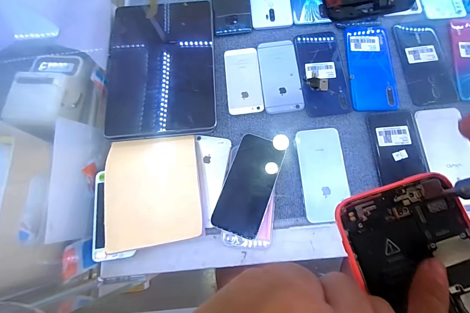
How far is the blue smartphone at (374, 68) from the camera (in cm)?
46.1
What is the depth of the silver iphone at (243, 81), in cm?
45.8
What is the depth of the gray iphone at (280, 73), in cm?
46.0
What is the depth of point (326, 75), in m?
0.457
